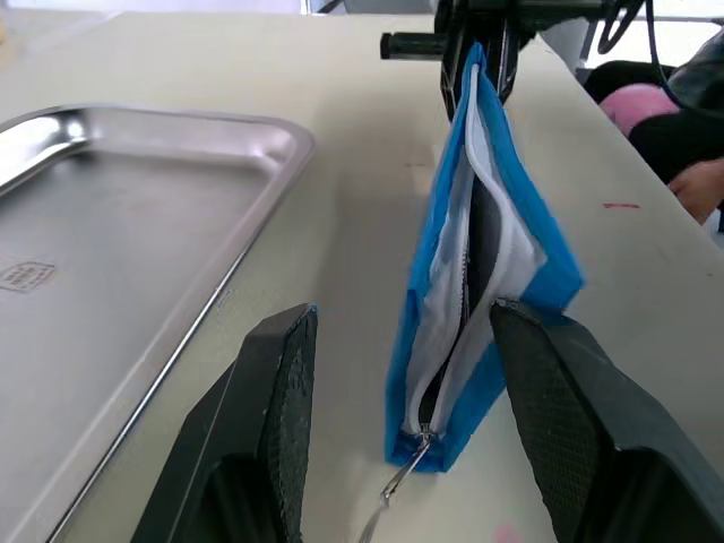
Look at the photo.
Q: What's the distance to the spot at (454, 466) from the camera position?
(A) 0.140m
(B) 0.267m
A: (A)
Q: Estimate the true distance between the spot at (484, 119) and the spot at (294, 247).
(A) 0.093m
(B) 0.132m
(C) 0.188m
(D) 0.065m
A: (B)
Q: How far away does the spot at (352, 526) sit from the point where this was shot?
(A) 0.043m
(B) 0.074m
(C) 0.025m
(D) 0.129m
A: (D)
